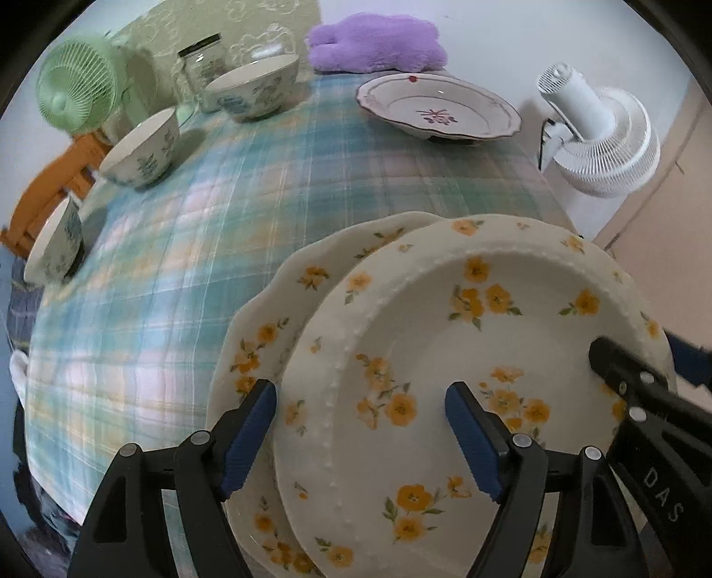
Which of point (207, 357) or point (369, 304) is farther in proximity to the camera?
point (207, 357)

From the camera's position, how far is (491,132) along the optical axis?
0.696 ft

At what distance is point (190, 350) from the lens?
155mm

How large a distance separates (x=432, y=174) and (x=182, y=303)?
0.722 feet

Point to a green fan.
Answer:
(75, 93)

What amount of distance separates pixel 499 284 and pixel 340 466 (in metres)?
0.108

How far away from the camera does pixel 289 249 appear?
17.9 cm

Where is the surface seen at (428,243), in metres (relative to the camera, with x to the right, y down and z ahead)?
(0.033, -0.031, 0.123)

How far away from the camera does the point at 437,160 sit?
8.20 inches

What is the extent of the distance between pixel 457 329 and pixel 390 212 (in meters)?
0.102

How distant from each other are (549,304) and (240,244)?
0.667 feet

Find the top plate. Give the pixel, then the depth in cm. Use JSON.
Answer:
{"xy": [445, 347], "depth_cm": 12.4}

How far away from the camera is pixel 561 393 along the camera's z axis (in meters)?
0.107

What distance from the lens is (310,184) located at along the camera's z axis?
204 mm

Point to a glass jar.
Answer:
(200, 62)

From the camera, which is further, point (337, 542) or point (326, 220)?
point (326, 220)

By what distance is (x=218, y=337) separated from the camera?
0.516 feet

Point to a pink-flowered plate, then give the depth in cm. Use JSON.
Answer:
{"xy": [438, 106], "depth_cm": 24.6}

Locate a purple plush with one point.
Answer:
(378,42)

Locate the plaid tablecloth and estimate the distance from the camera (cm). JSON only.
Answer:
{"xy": [177, 266], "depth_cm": 18.4}

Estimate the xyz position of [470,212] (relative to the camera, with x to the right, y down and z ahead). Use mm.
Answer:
(82, -72, 182)

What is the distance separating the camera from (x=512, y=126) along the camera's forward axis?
0.627ft

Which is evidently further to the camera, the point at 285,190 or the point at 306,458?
the point at 285,190
